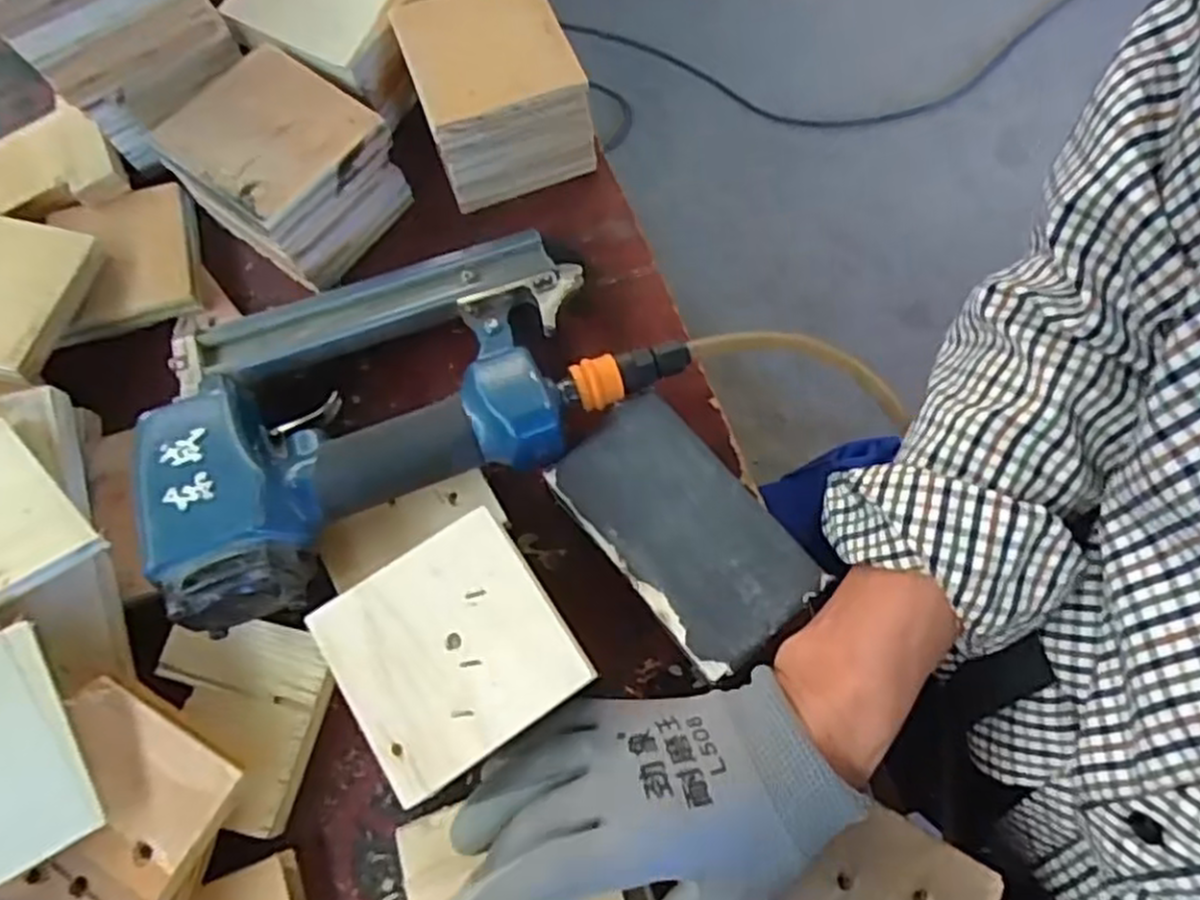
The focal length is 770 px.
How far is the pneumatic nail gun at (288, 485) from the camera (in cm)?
39.0
